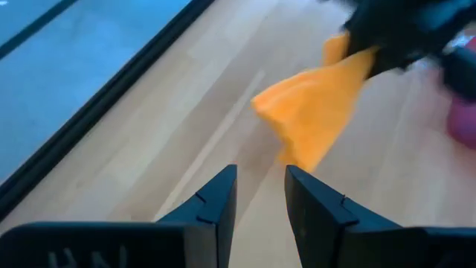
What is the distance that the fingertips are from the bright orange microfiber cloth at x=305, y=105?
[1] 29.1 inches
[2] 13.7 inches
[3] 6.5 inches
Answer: [3]
